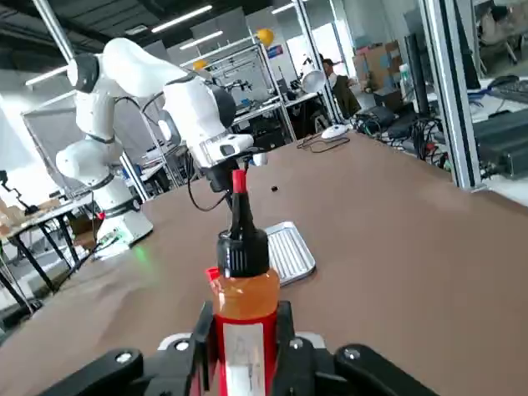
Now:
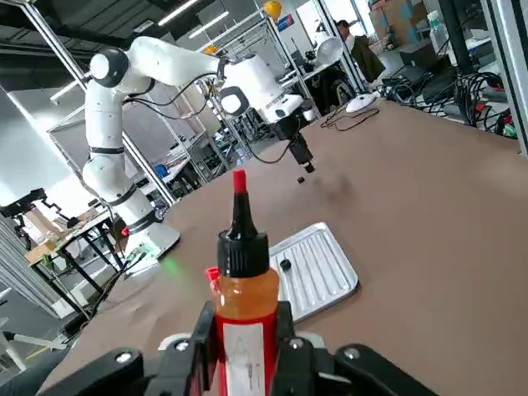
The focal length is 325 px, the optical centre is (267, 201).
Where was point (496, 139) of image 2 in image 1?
[437, 171]
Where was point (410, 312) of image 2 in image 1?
[353, 287]
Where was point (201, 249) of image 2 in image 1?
[174, 239]
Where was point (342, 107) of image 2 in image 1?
[318, 134]
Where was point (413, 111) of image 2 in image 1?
[378, 143]
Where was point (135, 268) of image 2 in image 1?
[105, 252]
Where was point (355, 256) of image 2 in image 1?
[314, 248]
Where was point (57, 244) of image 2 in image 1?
[11, 230]
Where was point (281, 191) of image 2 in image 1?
[255, 197]
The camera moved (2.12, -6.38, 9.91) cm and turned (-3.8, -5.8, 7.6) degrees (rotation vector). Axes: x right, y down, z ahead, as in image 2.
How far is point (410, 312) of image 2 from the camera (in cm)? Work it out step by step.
In image 1: (353, 287)
Lens distortion: small
Without the rotation = (353, 287) rotated by (3.8, 5.8, -7.6) degrees = (397, 252)
Disparity in y = 252 − 312 = -60 px
Pixels from centre = 252 − 201 = 51 px
Depth = (focal length × move down − pixels from centre × move ahead) ÷ disparity = (325 × (-6.38) − 51 × 9.91) ÷ (-60) = (-2073.5 − 505.41) ÷ (-60) = -2578.91 ÷ (-60) = 43.0 cm
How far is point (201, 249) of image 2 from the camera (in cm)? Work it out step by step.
In image 1: (174, 239)
Lens distortion: small
Without the rotation = (174, 239) rotated by (3.8, 5.8, -7.6) degrees = (213, 226)
Disparity in y = 226 − 249 = -23 px
Pixels from centre = 226 − 201 = 25 px
Depth = (focal length × move down − pixels from centre × move ahead) ÷ disparity = (325 × (-6.38) − 25 × 9.91) ÷ (-23) = (-2073.5 − 247.75) ÷ (-23) = -2321.25 ÷ (-23) = 100.9 cm
